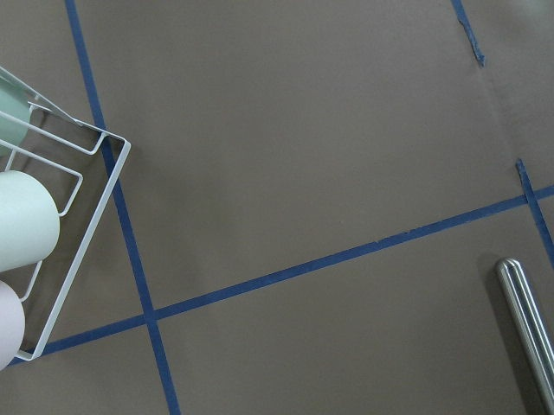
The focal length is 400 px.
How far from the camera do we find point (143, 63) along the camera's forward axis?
0.42m

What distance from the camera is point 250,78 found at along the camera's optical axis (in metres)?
0.42

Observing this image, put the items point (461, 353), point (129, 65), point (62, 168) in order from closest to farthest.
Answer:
point (62, 168)
point (461, 353)
point (129, 65)

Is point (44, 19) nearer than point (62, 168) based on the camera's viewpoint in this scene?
No

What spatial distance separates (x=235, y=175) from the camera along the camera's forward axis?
410 millimetres

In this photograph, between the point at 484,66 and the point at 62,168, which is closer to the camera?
the point at 62,168

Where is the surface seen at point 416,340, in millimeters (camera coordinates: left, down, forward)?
(-136, 127, 392)

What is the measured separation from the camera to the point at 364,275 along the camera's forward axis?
1.309ft

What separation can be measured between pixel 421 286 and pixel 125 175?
1.035ft

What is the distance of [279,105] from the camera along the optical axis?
1.377ft

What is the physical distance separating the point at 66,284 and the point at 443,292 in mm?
369

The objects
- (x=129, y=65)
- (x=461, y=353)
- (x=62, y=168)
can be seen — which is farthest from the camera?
(x=129, y=65)

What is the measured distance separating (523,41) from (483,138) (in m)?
0.12

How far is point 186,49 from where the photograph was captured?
425mm

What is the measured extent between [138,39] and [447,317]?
0.43 metres

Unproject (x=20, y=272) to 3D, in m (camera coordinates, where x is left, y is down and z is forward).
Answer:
(0.251, 0.061, 0.391)

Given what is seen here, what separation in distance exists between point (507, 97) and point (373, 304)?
26.2cm

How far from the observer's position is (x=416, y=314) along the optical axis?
395 mm

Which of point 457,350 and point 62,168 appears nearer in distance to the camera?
point 62,168

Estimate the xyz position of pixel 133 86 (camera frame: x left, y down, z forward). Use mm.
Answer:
(150, -128, 419)

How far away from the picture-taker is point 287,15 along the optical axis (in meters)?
0.43

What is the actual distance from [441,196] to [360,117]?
0.382ft

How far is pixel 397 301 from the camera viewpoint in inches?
15.60
